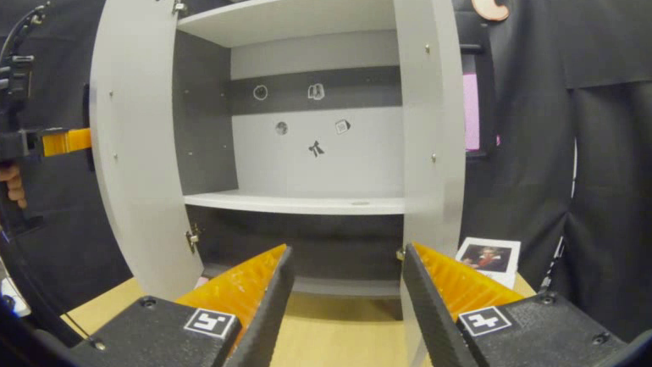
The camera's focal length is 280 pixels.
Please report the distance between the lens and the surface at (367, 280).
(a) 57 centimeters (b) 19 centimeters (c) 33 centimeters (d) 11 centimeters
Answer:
(a)
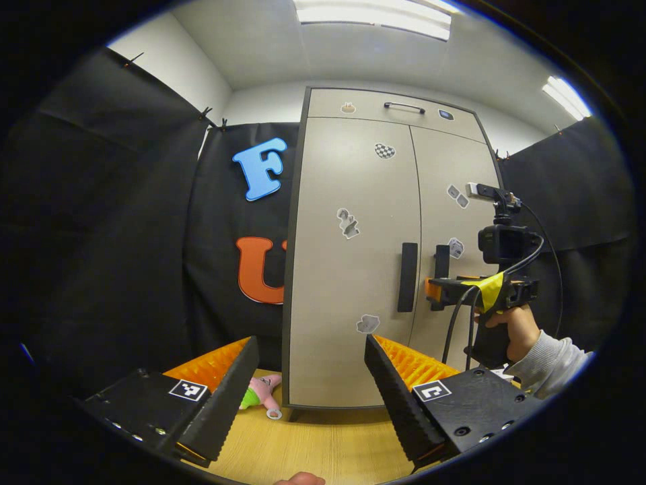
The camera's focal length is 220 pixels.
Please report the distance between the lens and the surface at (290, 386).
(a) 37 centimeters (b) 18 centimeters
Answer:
(a)
